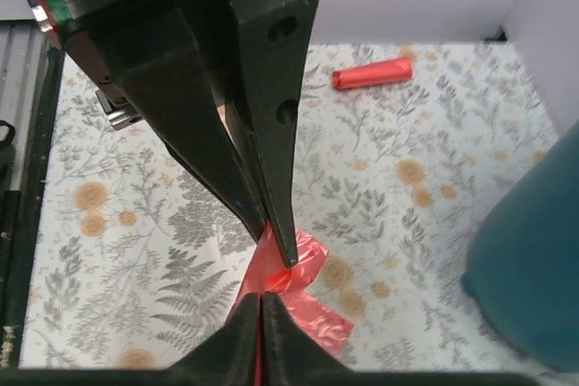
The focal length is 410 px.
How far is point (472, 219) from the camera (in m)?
0.513
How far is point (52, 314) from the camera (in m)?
0.426
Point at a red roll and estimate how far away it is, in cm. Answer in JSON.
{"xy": [392, 71], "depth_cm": 58.3}
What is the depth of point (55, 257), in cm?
45.2
